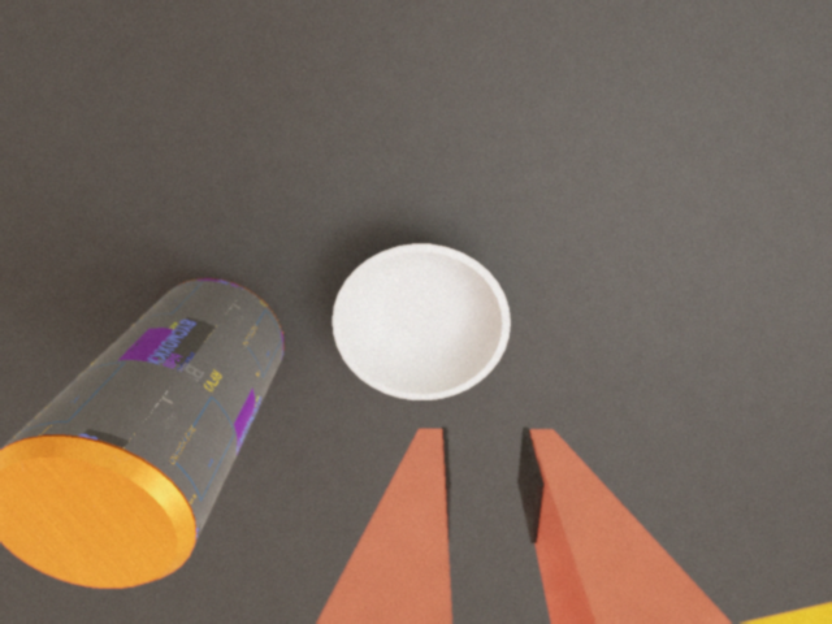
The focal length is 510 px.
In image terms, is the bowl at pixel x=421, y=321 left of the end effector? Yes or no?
Yes.

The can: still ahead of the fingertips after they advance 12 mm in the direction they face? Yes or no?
Yes.

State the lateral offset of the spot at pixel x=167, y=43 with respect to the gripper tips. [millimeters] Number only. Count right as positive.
-118

